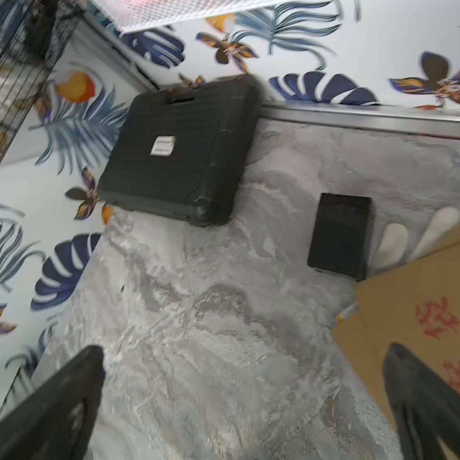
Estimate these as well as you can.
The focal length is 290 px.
Given the black case seen at [183, 186] and the small black box seen at [339, 248], the object that is smaller in reality is the small black box.
To bring the small black box seen at [339, 248] to the horizontal middle of the image, push it to the left.
The photo shows the black case seen at [183, 186], relative to the small black box seen at [339, 248], on the left.
